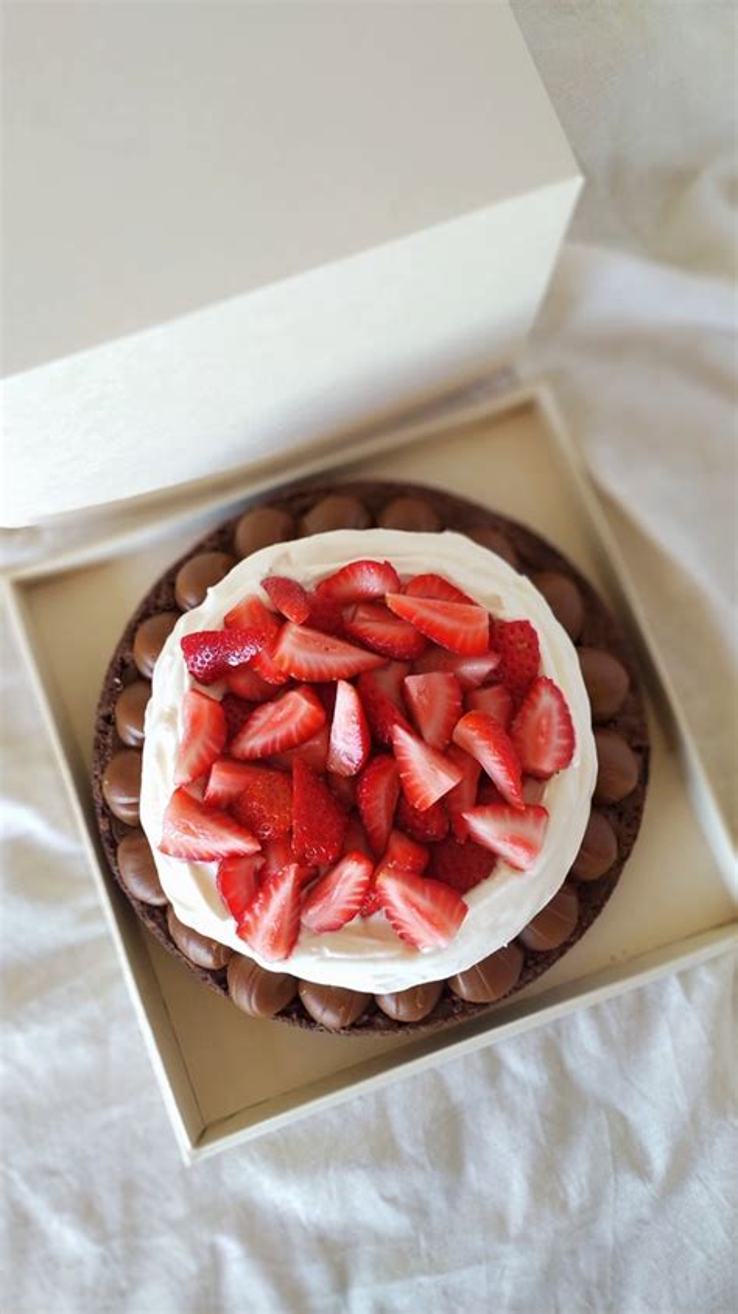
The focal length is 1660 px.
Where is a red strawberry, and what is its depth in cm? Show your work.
Location: (319, 656)
Edges: (274, 648), (380, 665)
Span in pixels = sqrt((380 - 274)**2 + (665 - 648)**2) = 107 px
True span ~ 3.7 cm
Distance = focal length * true span / span in pixels = 1660 * 3.7 / 107 = 57.4 cm
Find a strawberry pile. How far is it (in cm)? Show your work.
Location: (363, 754)
Edges: (167, 853), (537, 667)
Span in pixels = sqrt((537 - 167)**2 + (853 - 667)**2) = 414 px
True span ~ 14.2 cm
Distance = focal length * true span / span in pixels = 1660 * 14.2 / 414 = 56.9 cm
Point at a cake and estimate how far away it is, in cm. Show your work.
Location: (369, 755)
Edges: (117, 872), (622, 643)
Span in pixels = sqrt((622 - 117)**2 + (872 - 643)**2) = 554 px
True span ~ 19.3 cm
Distance = focal length * true span / span in pixels = 1660 * 19.3 / 554 = 57.8 cm
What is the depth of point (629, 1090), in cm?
64.3
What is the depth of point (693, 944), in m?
0.640
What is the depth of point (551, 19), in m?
0.554
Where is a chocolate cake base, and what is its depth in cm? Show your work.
Location: (363, 514)
Edges: (200, 542), (601, 906)
Span in pixels = sqrt((601 - 200)**2 + (906 - 542)**2) = 542 px
True span ~ 20.8 cm
Distance = focal length * true span / span in pixels = 1660 * 20.8 / 542 = 63.7 cm
